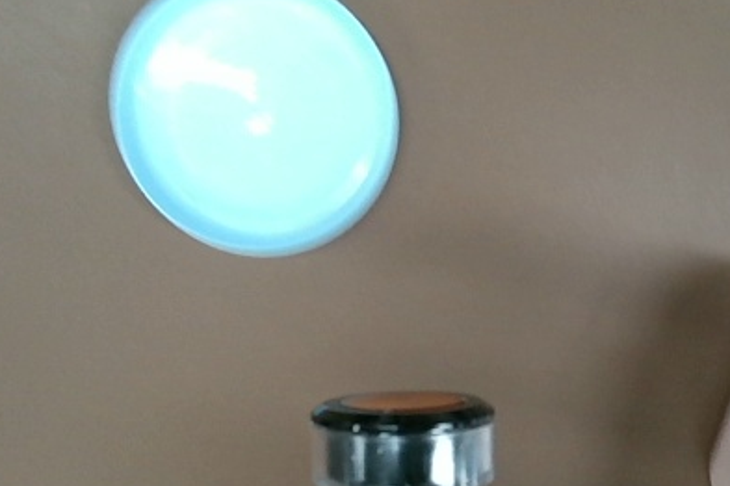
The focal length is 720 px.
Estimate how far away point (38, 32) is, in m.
0.465
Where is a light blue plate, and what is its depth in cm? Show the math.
Pixel: (257, 112)
Opposite edges: (147, 4), (359, 215)
Span in pixels = sqrt((359 - 147)**2 + (215 - 4)**2) = 299 px
True span ~ 19.1 cm
Distance = focal length * true span / span in pixels = 720 * 19.1 / 299 = 46.0 cm
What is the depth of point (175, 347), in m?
0.527
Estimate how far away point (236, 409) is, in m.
0.545
